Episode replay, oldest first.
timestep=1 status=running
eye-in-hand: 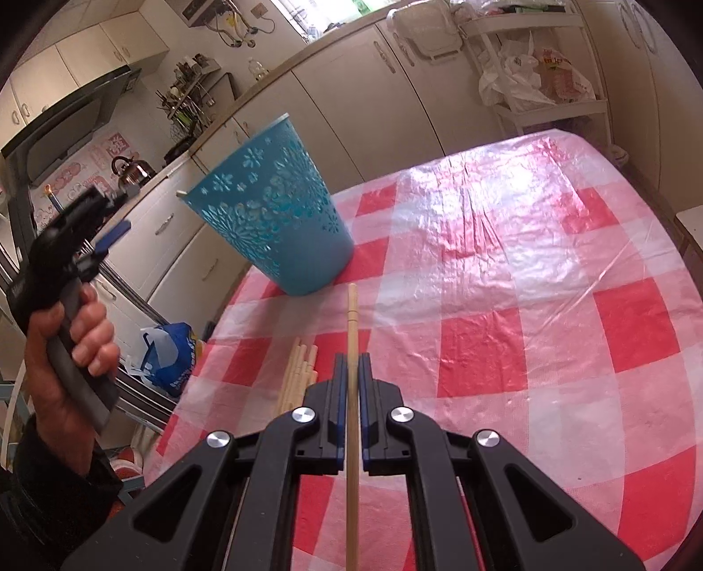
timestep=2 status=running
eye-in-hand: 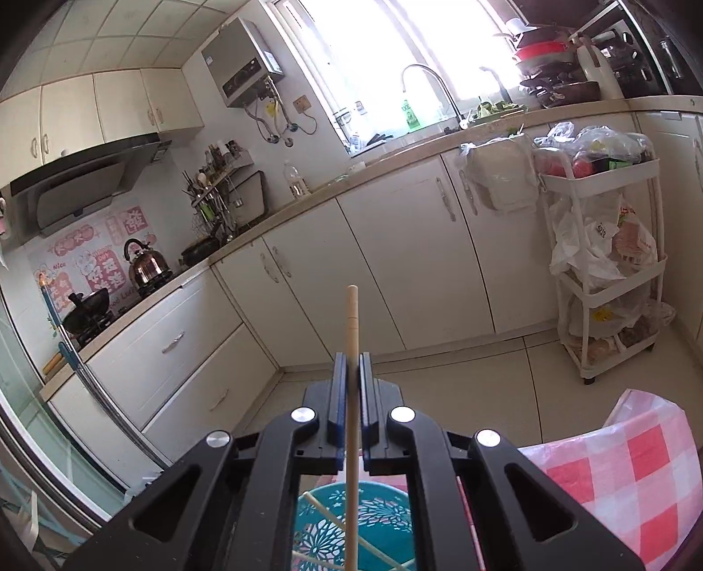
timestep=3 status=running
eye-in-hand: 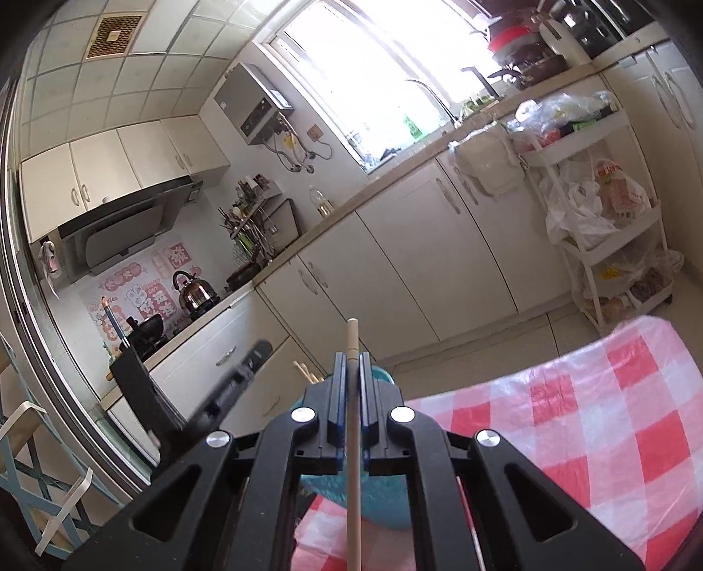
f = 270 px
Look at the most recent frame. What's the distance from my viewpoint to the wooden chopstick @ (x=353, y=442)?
roughly 10.3 centimeters
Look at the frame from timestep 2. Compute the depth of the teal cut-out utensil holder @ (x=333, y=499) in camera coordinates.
roughly 15.6 centimeters
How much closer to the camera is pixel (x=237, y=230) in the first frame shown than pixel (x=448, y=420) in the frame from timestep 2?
55.8 centimeters
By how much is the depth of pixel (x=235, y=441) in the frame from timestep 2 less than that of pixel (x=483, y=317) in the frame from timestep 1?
9.8 centimeters
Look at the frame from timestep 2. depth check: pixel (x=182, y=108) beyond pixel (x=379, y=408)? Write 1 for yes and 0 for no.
1
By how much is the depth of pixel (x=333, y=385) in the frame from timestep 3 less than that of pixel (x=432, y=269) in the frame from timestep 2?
80.0 centimeters
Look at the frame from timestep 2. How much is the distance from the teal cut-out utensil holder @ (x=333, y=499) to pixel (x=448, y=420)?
roughly 76.0 centimeters
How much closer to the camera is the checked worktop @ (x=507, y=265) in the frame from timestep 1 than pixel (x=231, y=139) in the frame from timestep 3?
151.9 centimeters
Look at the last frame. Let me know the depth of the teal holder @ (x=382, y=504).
roughly 17.1 centimeters
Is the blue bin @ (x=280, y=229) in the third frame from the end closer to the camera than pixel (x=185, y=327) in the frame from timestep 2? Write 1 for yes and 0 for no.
1
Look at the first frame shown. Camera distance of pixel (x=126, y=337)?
roughly 82.4 centimeters
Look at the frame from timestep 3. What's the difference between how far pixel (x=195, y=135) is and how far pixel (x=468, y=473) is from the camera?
roughly 156.7 centimeters
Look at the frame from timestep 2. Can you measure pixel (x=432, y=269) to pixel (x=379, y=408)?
roughly 86.0 centimeters
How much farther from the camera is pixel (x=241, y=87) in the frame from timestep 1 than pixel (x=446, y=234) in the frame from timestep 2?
44.6 centimeters
